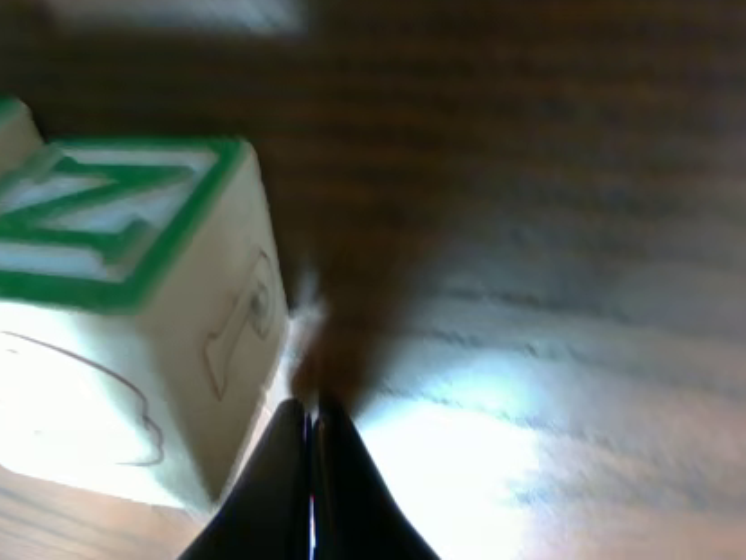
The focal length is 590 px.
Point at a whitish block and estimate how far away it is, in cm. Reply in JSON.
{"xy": [110, 328], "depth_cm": 4.9}
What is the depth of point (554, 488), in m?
0.091
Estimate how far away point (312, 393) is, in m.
0.093
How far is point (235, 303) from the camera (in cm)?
6.5
